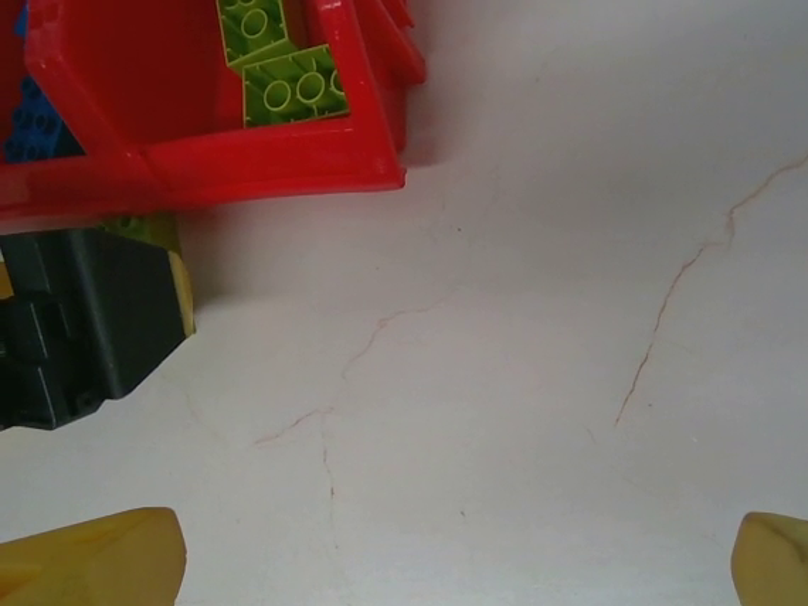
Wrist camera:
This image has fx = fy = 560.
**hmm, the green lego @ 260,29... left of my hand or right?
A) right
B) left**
B

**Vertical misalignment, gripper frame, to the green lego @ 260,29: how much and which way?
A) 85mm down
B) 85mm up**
B

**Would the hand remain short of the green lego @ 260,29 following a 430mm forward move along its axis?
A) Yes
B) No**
B

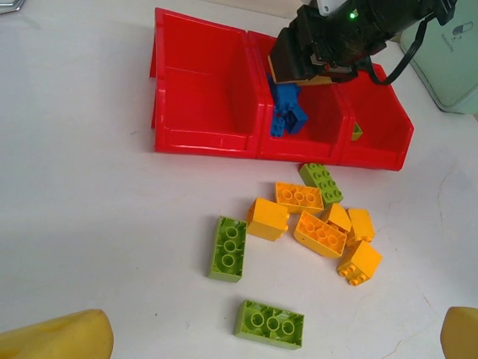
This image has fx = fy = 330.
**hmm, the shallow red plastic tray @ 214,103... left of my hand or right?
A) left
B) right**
A

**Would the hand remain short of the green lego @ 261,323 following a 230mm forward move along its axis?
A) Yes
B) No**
B

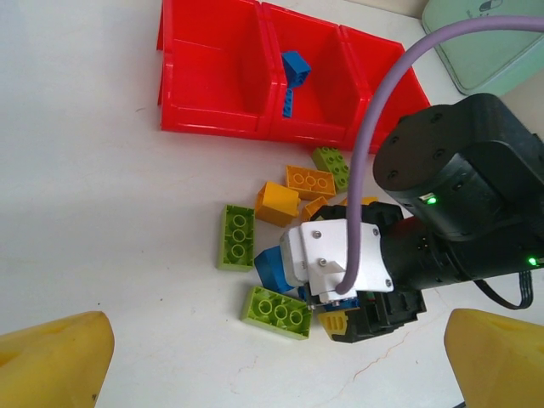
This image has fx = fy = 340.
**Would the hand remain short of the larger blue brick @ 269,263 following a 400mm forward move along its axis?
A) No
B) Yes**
A

